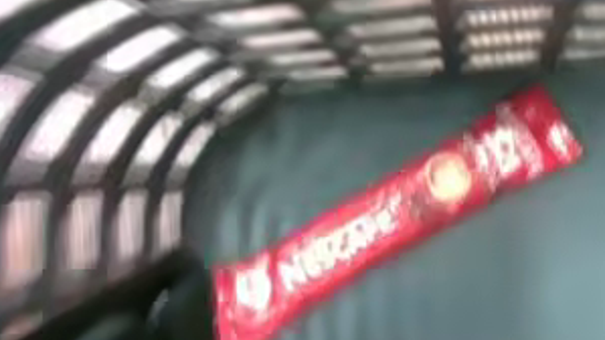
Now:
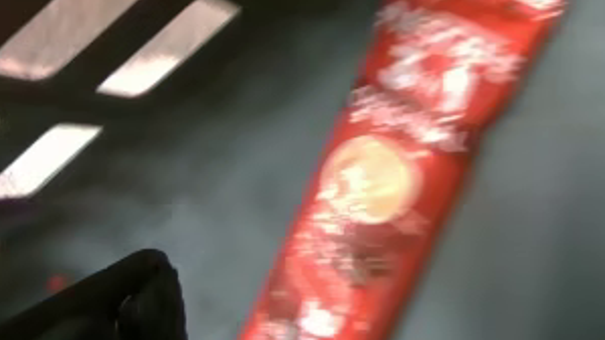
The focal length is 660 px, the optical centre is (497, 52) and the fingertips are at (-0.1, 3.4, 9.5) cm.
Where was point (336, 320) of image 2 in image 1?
[392, 225]
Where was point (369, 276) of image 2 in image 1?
[418, 216]
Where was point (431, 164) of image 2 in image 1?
[480, 188]
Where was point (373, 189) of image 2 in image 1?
[446, 183]
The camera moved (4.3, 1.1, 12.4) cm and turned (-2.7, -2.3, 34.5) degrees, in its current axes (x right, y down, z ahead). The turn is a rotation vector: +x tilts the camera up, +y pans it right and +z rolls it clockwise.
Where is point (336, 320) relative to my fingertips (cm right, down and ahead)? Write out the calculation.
Match in image 1: (392, 225)
Lens distortion: small
Corrected for the turn = (392, 225) rotated by (2.7, 2.3, -34.5) degrees = (524, 214)
Parallax in x = 524 - 336 = 188 px
Pixels from centre = 524 - 497 = 27 px
Depth = (focal length × move right - pixels from centre × move ahead) / parallax = (660 × 4.3 - 27 × 12.4) / 188 = (2838 - 334.8) / 188 = 2503.2 / 188 = 13.3 cm
Right of the camera = (x - centre x) × depth / focal length = (336 - 497) × 13.3 / 660 = -3.2 cm
Down from the camera = (y - centre y) × depth / focal length = (320 - 52) × 13.3 / 660 = 5.4 cm
From the fingertips = (right, down, depth) - fingertips = (-3.2, 5.4, 13.3) - (-0.1, 3.4, 9.5) = (-3.1, 2.0, 3.8) cm
Between the fingers? no
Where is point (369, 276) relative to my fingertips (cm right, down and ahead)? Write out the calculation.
Match in image 1: (418, 216)
Lens distortion: small
Corrected for the turn = (418, 216) rotated by (2.7, 2.3, -34.5) degrees = (540, 193)
Parallax in x = 540 - 369 = 171 px
Pixels from centre = 540 - 497 = 43 px
Depth = (focal length × move right - pixels from centre × move ahead) / parallax = (660 × 4.3 - 43 × 12.4) / 171 = (2838 - 533.2) / 171 = 2304.8 / 171 = 13.5 cm
Right of the camera = (x - centre x) × depth / focal length = (369 - 497) × 13.5 / 660 = -2.6 cm
Down from the camera = (y - centre y) × depth / focal length = (276 - 52) × 13.5 / 660 = 4.6 cm
From the fingertips = (right, down, depth) - fingertips = (-2.6, 4.6, 13.5) - (-0.1, 3.4, 9.5) = (-2.5, 1.2, 4.0) cm
Between the fingers? no
